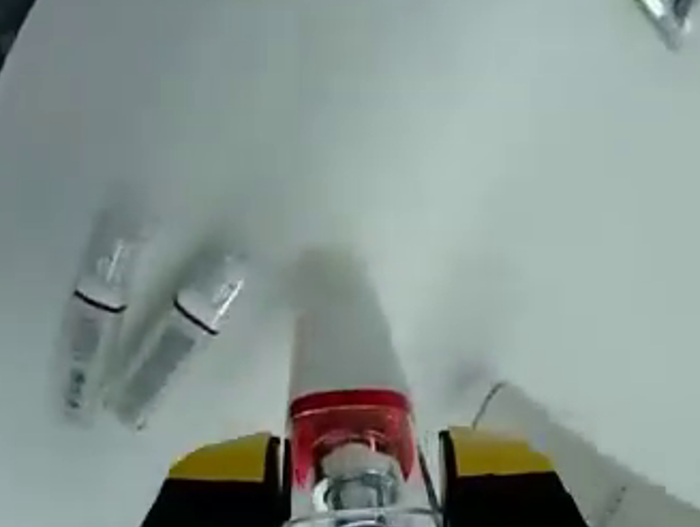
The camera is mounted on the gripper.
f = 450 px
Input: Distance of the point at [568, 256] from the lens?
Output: About 26.9 centimetres from the camera.
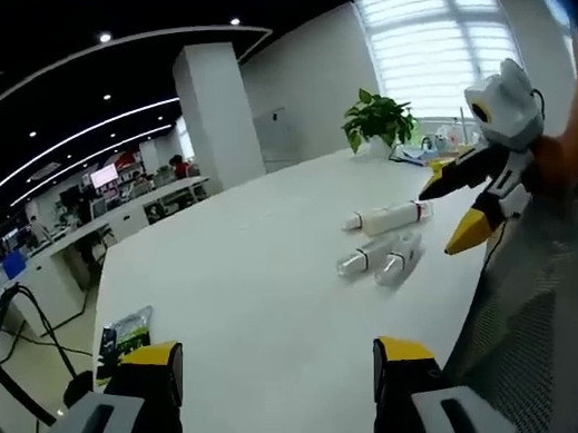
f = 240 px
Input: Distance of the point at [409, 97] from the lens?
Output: About 204.7 centimetres from the camera.
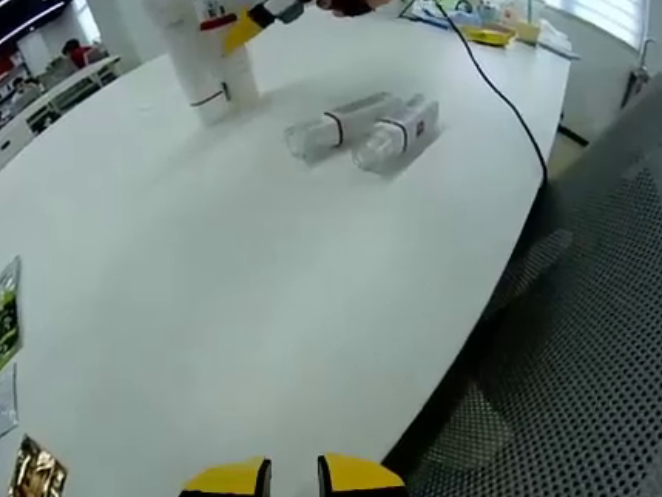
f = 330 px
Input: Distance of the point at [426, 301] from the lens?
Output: About 18.0 centimetres from the camera.
